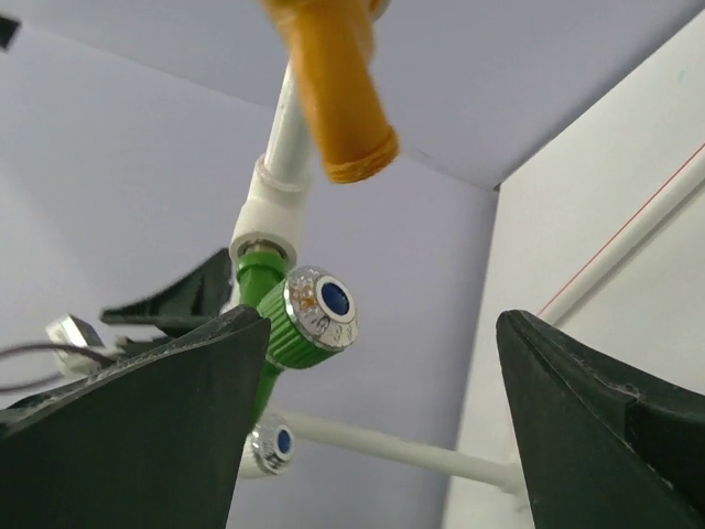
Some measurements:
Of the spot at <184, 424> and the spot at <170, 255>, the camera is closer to the spot at <184, 424>.
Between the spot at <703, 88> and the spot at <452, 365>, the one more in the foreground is the spot at <703, 88>.
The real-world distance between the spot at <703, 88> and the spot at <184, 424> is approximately 59 centimeters.
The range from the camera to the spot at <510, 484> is 53 centimeters.
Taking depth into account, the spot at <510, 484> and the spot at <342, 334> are 44 centimeters apart.
